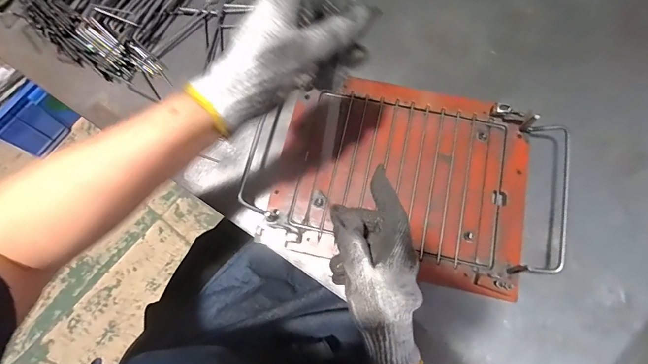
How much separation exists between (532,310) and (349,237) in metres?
0.255

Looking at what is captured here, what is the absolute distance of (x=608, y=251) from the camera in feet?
1.396

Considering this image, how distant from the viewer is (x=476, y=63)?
500 mm

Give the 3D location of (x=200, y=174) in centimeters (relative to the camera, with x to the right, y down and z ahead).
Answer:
(-16.2, -1.0, 46.6)

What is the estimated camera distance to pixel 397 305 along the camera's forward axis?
0.978ft

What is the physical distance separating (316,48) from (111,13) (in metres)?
0.378

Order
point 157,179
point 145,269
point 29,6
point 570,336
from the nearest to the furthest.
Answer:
1. point 157,179
2. point 570,336
3. point 29,6
4. point 145,269

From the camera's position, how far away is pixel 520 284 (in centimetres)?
41.3

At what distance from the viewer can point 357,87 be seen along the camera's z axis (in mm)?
477

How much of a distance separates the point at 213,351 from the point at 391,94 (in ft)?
1.185

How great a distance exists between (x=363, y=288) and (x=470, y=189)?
215 millimetres

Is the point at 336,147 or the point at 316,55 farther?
the point at 336,147

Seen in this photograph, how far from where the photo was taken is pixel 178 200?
1194mm

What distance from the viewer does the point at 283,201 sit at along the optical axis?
17.44 inches

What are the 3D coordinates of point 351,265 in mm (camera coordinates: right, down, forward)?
(23, 72, 306)

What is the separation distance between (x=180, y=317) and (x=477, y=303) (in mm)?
382

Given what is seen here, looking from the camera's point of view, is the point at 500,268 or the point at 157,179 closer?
the point at 157,179

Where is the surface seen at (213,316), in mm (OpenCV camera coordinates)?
(-148, 180, 480)

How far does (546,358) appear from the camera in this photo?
1.299 feet

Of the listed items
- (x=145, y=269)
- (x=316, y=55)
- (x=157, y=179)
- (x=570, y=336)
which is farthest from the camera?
(x=145, y=269)

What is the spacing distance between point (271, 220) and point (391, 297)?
0.623ft

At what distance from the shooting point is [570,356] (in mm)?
395
